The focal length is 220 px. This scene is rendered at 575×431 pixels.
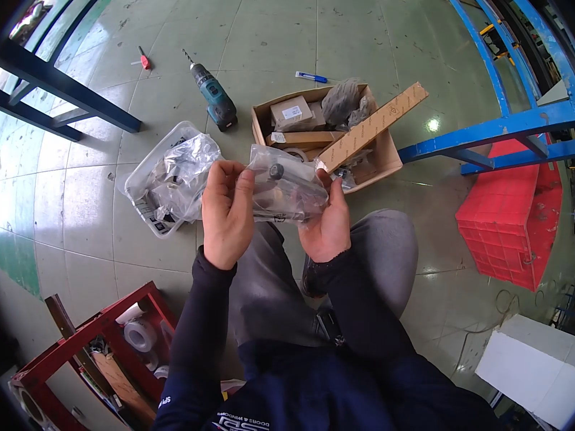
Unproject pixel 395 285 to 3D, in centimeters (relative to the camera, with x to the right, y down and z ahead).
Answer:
(18.0, 11.8, 32.7)

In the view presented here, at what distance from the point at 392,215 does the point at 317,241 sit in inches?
5.46

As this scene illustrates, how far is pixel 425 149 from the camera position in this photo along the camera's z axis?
2.097ft

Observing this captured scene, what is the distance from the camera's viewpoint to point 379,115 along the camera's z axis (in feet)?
1.908

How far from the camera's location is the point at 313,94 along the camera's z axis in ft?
1.943

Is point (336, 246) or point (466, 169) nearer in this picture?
point (336, 246)

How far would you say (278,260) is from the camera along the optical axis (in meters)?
0.465

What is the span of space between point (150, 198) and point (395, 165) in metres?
0.852

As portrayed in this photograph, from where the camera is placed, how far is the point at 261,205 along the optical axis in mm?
312

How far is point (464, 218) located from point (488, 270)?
0.380 meters

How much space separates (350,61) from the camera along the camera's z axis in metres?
0.810

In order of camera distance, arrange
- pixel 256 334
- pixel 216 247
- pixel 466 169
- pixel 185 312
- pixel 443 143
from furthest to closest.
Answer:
pixel 466 169, pixel 443 143, pixel 256 334, pixel 185 312, pixel 216 247

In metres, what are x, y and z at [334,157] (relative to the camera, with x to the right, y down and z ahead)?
(0.138, -0.170, 0.628)

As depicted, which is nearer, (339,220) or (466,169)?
(339,220)

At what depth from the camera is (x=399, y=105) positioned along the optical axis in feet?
1.848

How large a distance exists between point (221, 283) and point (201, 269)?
0.031 metres

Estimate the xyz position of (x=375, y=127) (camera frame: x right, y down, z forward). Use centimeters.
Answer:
(26.2, -26.4, 59.0)

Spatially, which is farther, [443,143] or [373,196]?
[373,196]

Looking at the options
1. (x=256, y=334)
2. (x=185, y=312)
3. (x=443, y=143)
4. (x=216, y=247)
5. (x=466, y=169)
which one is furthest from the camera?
(x=466, y=169)

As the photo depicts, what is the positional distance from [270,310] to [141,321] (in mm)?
623

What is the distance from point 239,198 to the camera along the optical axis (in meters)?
0.259

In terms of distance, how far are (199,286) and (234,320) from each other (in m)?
0.211

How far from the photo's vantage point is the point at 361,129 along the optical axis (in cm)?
59.9
